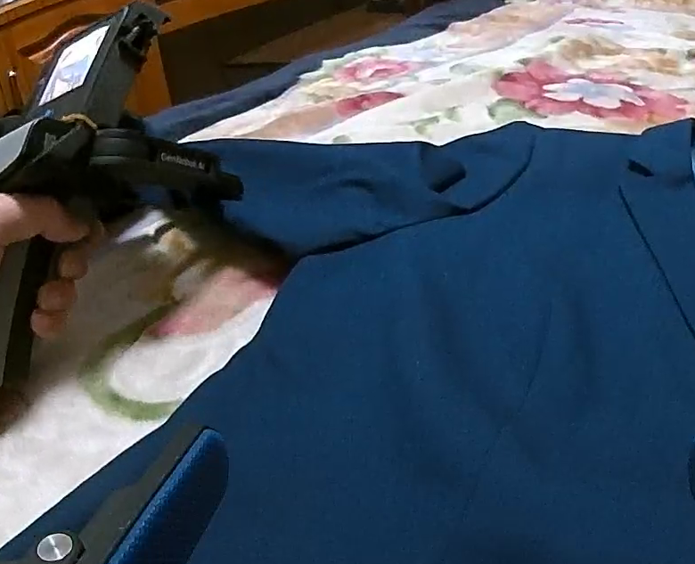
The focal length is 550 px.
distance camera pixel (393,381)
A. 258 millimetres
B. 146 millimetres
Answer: A. 258 millimetres
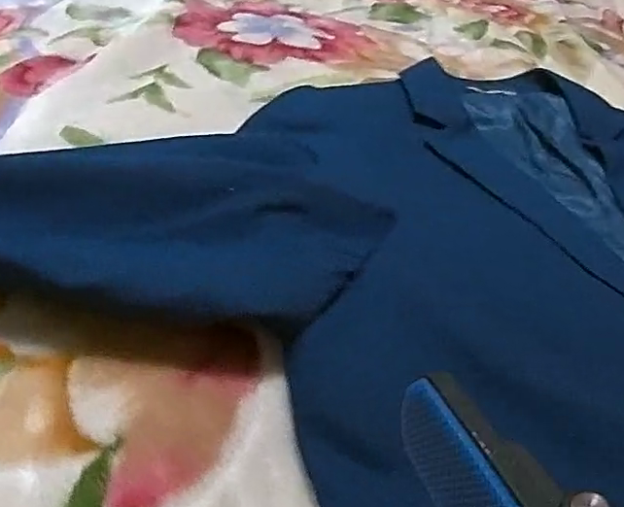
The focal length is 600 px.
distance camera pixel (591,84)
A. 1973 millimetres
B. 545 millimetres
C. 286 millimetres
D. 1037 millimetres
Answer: B. 545 millimetres
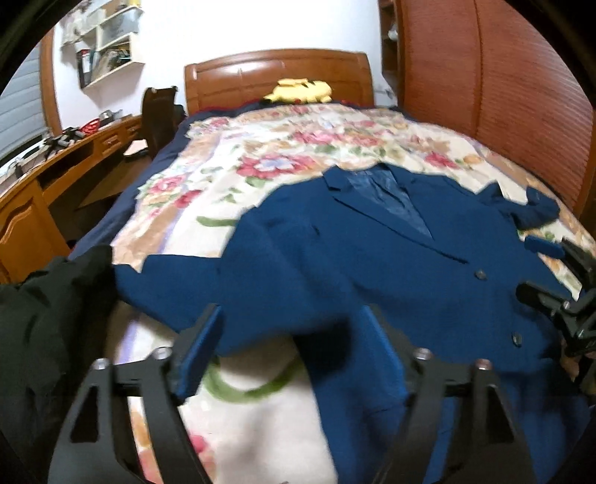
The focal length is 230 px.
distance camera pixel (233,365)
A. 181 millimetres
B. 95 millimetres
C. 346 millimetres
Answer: A. 181 millimetres
